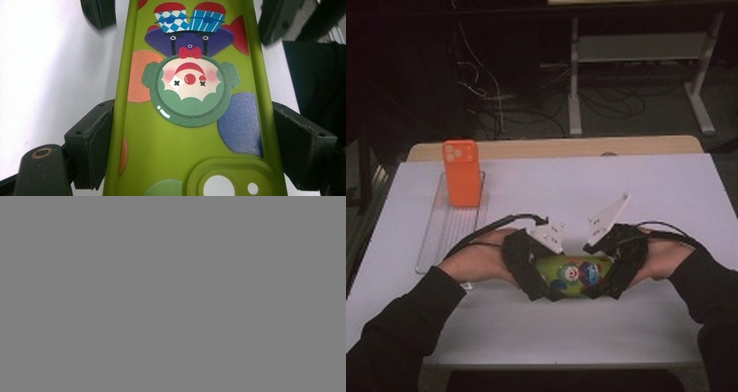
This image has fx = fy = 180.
### I want the one farther from the camera, the spot at pixel (x=22, y=122) or the case at (x=188, y=135).
spot at pixel (x=22, y=122)

### Guess how far the spot at pixel (x=73, y=121) is from the lens. Give it in cm. Just the number.
16.0

### How far does the spot at pixel (x=266, y=106) lie from the point of view of this shot? Give it in cm. Just the number.
6.8

### Tell me how far it is between the spot at pixel (x=328, y=105) and the case at (x=188, y=135). Give it in cm. Just the number.
37.5

### Find the real distance, not the image one, between the spot at pixel (x=73, y=121) and the spot at pixel (x=22, y=122). Give it in cm. Just the number.
4.5

### Pick the farther one: the spot at pixel (x=328, y=105) or the spot at pixel (x=234, y=71).
spot at pixel (x=328, y=105)

